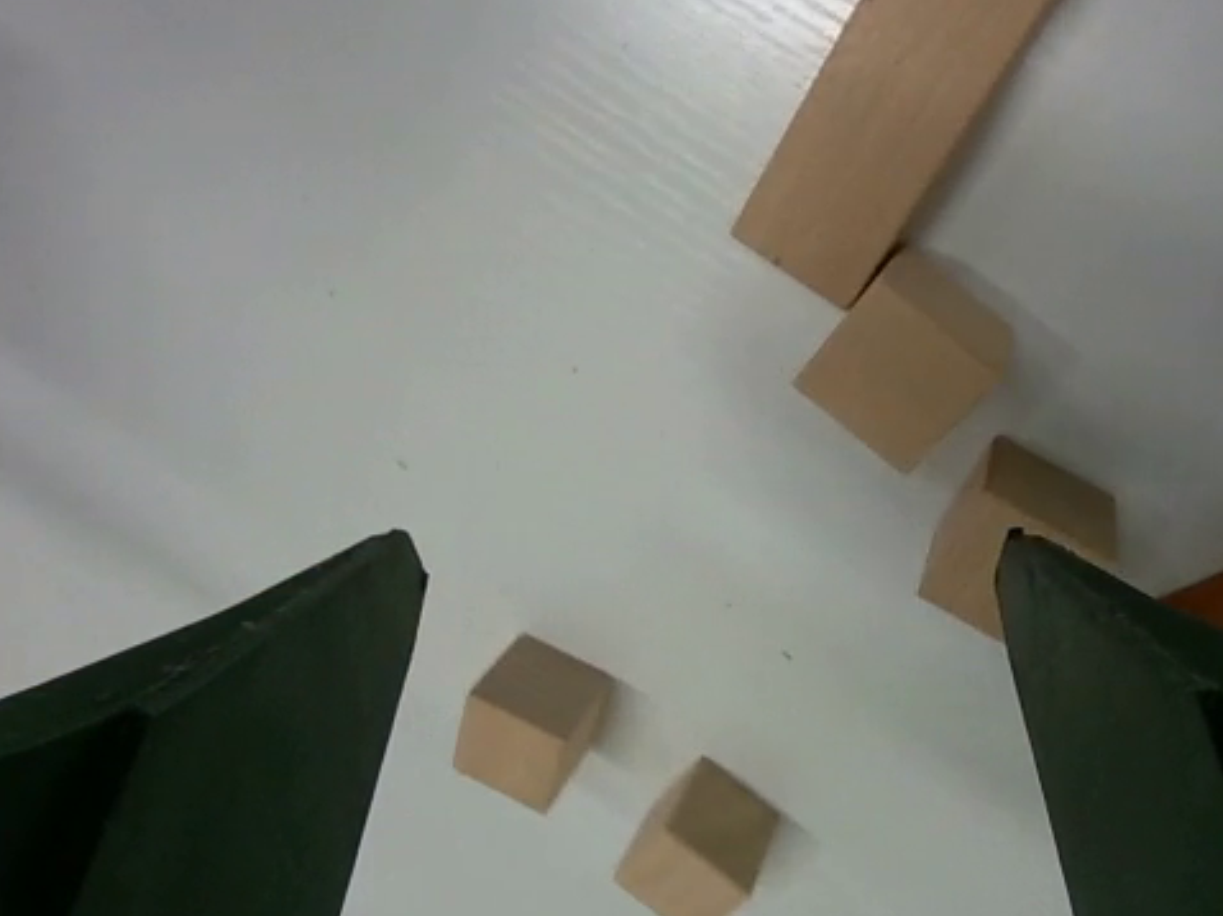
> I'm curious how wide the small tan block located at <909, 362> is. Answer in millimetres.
30 mm
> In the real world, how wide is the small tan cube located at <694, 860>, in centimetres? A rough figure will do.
3 cm
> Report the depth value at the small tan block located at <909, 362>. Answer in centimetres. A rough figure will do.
19 cm
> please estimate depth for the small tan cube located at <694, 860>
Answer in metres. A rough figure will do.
0.26 m
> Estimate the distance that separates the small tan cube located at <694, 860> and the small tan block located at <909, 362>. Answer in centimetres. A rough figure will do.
15 cm
